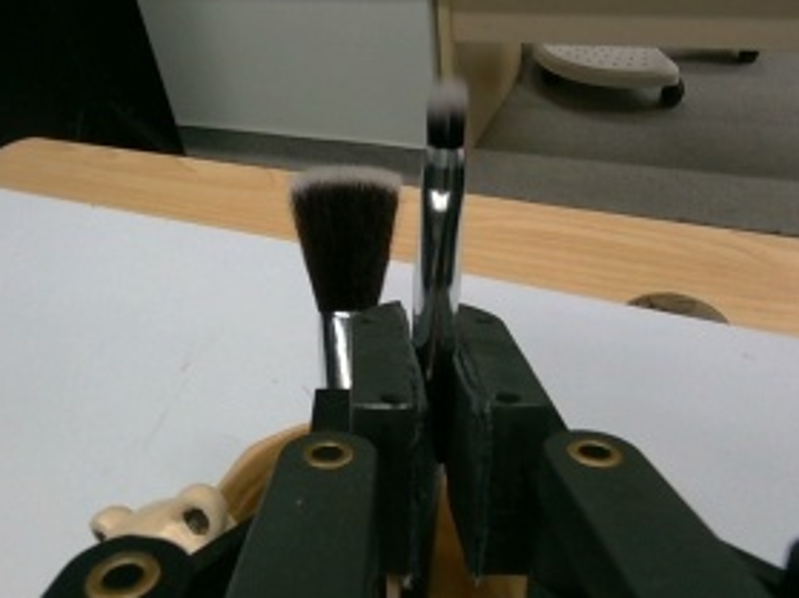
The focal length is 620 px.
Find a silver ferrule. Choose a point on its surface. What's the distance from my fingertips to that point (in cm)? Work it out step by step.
Where the fingertips would meet: at (416, 353), depth ~ 11.2 cm
Silver ferrule: at (431, 341), depth ~ 9.6 cm
Ahead = object depth - fingertip depth = 9.6 - 11.2 = -1.6 cm
Right of the fingertips ~ 0.1 cm
Down from the fingertips ~ -0.3 cm
Straight-line distance = sqrt(ahead**2 + right**2 + down**2) = sqrt((-1.6)**2 + 0.1**2 + (-0.3)**2) = 1.6 cm
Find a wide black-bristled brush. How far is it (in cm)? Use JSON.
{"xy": [342, 195], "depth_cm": 11.0}
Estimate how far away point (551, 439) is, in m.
0.074
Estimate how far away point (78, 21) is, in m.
1.255
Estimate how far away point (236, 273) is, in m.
0.329
